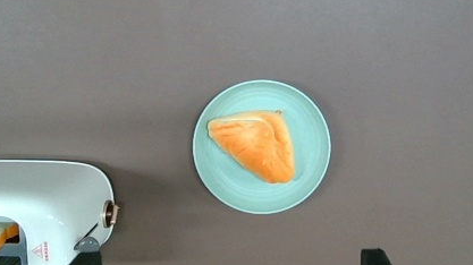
1. how far to the small red logo near (43, 249) from gripper tips in each direction
Answer in m.
0.250 left; 0.170 down; 0.333 forward
